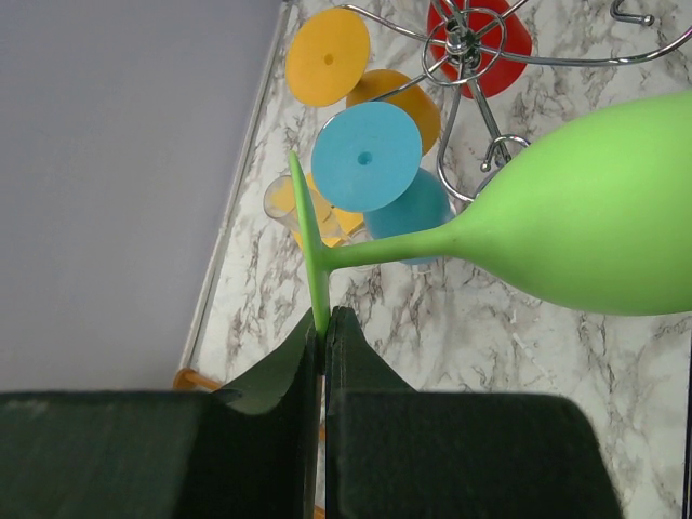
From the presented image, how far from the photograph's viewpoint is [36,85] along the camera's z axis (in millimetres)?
556

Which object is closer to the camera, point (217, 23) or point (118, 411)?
point (118, 411)

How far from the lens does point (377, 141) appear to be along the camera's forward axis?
27.4 centimetres

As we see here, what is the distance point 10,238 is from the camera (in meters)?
0.546

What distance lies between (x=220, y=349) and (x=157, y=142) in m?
0.372

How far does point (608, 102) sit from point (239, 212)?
62.0 centimetres

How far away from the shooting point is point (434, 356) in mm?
561

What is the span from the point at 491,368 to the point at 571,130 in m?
0.428

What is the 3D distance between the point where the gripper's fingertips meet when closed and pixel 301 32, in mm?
278

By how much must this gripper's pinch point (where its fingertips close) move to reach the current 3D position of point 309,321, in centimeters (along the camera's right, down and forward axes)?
(-0.5, -0.1, -2.1)

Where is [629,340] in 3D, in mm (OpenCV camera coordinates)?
(307, 82, 461)

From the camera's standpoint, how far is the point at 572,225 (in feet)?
0.424

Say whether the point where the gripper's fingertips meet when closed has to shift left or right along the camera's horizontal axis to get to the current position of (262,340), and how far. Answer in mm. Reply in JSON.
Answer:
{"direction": "left", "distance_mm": 139}

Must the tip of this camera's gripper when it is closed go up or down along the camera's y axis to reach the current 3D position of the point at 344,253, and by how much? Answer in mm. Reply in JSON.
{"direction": "up", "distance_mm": 22}

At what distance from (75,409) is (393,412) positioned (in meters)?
0.025

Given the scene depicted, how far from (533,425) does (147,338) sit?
31.10 inches

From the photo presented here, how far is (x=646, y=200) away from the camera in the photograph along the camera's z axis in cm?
12.1

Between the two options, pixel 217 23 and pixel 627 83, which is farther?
pixel 217 23

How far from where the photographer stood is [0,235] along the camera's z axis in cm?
53.7

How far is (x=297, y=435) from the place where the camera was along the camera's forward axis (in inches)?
2.45

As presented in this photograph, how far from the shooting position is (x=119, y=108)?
2.139 feet

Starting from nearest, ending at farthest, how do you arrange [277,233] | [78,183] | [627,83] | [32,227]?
[627,83]
[32,227]
[78,183]
[277,233]

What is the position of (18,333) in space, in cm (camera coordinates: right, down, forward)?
(-44.4, 9.2, 56.2)

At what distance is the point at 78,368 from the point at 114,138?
1.158 ft

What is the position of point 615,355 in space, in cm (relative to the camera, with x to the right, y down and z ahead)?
(29.3, 9.9, 46.3)

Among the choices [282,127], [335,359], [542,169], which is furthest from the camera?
[282,127]
